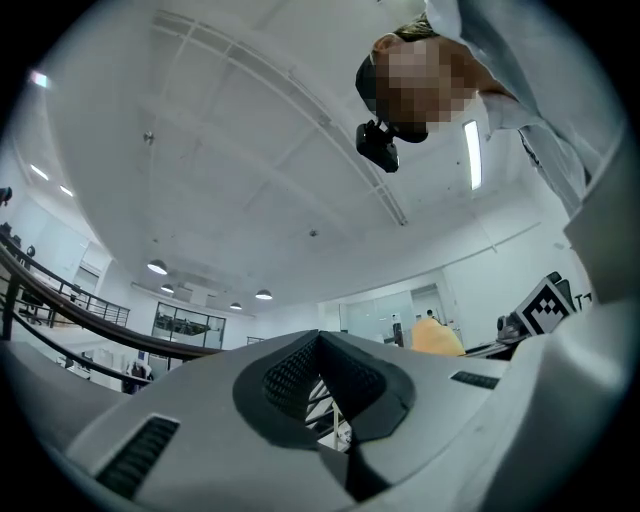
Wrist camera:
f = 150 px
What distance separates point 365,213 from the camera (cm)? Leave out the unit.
326.9
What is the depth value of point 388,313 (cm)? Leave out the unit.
461.4
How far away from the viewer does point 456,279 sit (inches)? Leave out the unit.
88.7
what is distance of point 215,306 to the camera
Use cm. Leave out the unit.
561.6
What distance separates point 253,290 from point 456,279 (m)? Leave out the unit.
7.077
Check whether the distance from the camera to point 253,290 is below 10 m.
yes
